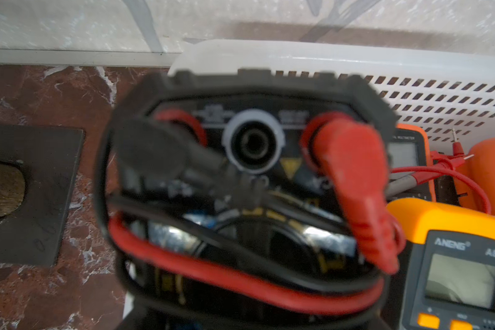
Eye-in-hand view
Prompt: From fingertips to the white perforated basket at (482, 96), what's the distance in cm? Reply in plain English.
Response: It's 24.0 cm.

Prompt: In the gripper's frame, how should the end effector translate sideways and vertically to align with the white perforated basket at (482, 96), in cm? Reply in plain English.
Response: Move 19.8 cm right and 5.7 cm up.

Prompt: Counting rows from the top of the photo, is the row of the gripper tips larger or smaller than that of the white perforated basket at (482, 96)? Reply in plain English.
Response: The row number is larger for the gripper tips.

